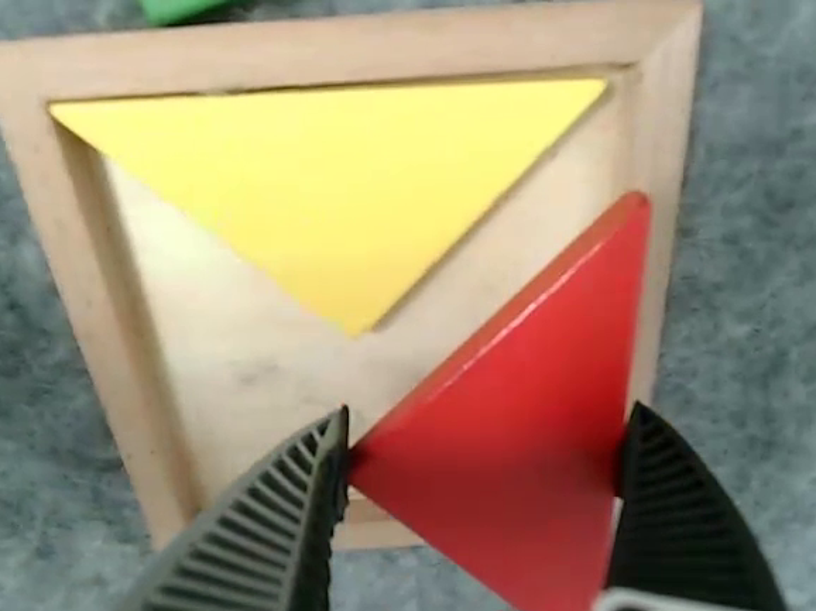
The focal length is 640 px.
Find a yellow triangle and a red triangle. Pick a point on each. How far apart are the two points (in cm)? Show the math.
Yellow triangle: at (336, 170), depth ≈ 12.1 cm
Red triangle: at (520, 480), depth ≈ 12.2 cm
Gap in the image plane ≈ 6.9 cm
Depth gap = 12.2 − 12.1 = 0.1 cm
Total distance = √(gap in the image plane² + depth gap²) = √(6.9² + 0.1²) = 6.9 cm
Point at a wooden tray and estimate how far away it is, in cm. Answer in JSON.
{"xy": [62, 226], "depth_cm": 12.3}
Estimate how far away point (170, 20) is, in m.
0.111
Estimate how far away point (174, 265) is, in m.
0.136
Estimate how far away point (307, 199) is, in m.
0.123
